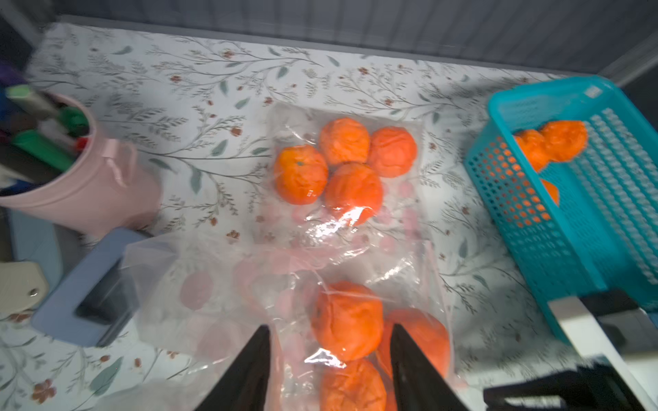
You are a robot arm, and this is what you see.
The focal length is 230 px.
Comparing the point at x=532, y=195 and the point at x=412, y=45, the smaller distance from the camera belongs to the point at x=532, y=195.
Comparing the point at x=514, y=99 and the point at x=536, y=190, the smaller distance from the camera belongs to the point at x=536, y=190.
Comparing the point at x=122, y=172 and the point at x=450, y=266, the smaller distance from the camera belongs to the point at x=122, y=172.
